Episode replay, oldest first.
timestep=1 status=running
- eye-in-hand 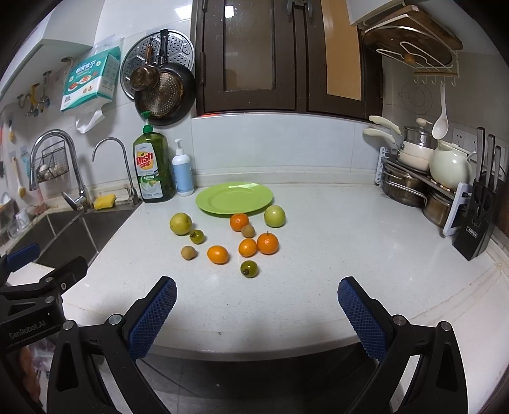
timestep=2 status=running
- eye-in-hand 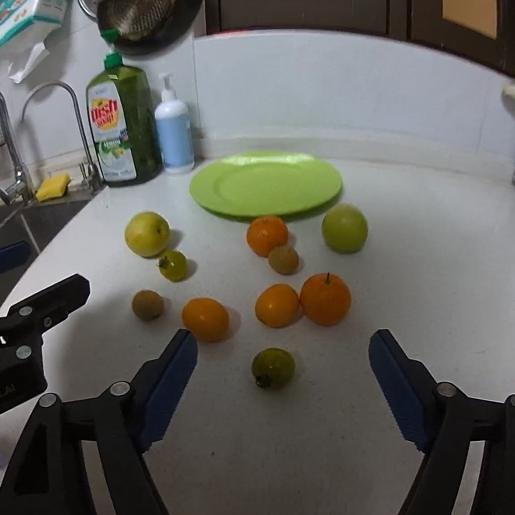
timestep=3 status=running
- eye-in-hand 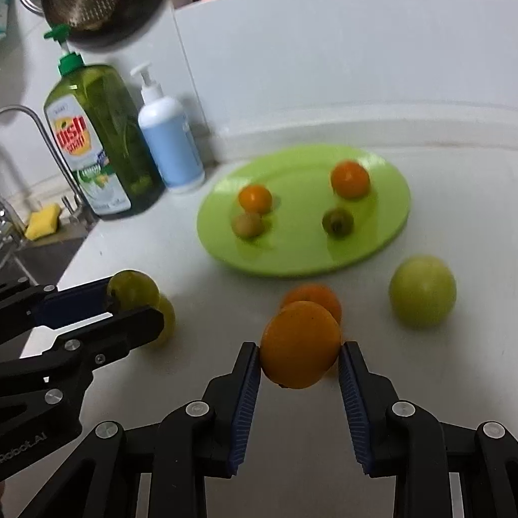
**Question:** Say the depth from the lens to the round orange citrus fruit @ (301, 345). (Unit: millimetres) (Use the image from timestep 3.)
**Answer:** 109 millimetres

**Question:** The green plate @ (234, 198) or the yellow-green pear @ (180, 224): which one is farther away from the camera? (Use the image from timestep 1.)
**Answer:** the green plate

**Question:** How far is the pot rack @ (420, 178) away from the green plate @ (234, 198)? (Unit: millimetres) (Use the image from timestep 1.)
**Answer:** 601 millimetres

